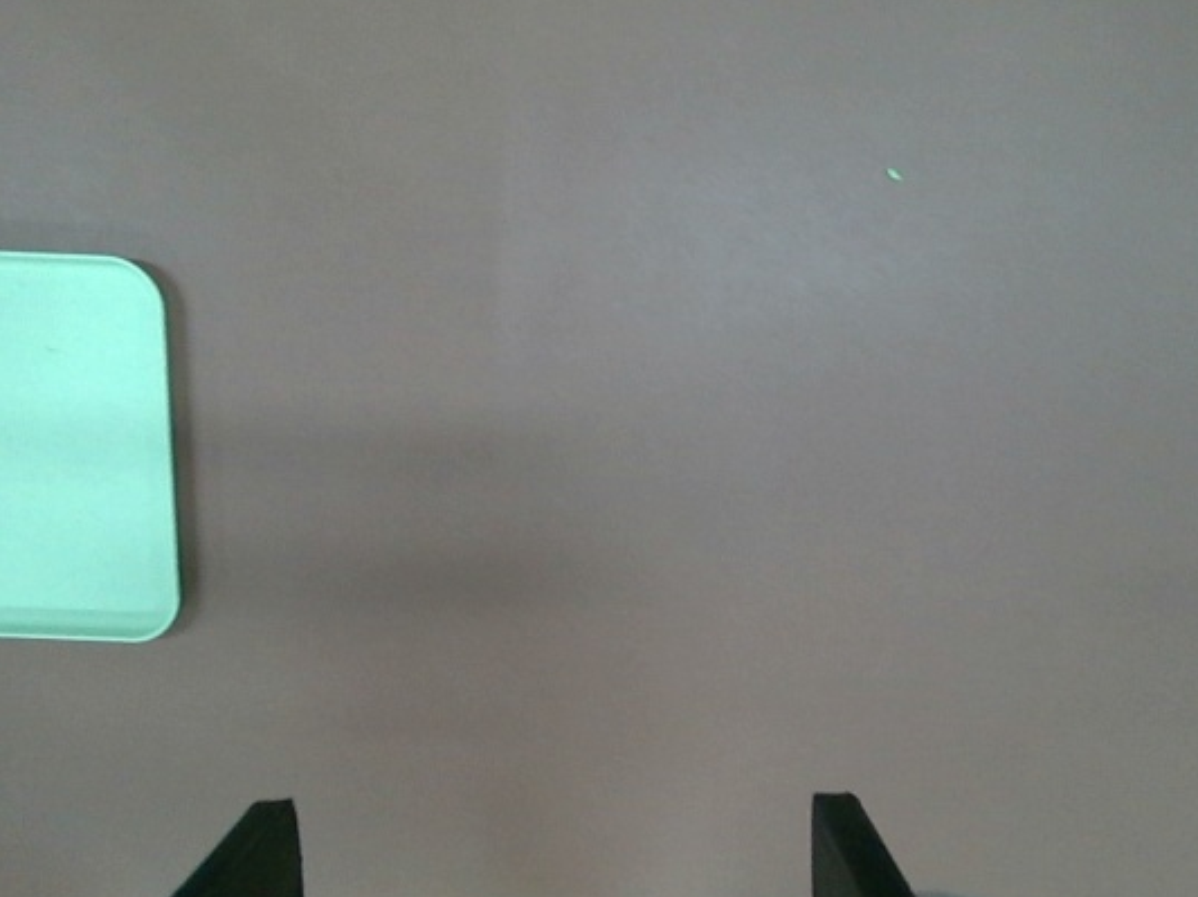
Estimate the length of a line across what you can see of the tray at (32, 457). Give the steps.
Real size ~ 26.9 cm
Opposite edges: (34, 255), (34, 637)
Size in pixels = 637 - 255 = 382 px
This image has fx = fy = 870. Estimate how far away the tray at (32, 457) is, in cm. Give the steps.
Depth = focal length * real size / size in pixels = 870 * 26.9 / 382 = 61.3 cm
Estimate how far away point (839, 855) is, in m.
0.13
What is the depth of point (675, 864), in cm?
66.3
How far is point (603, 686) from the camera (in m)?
0.63
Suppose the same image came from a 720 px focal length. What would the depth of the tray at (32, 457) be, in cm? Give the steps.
Depth = focal length * real size / size in pixels = 720 * 26.9 / 382 = 50.7 cm
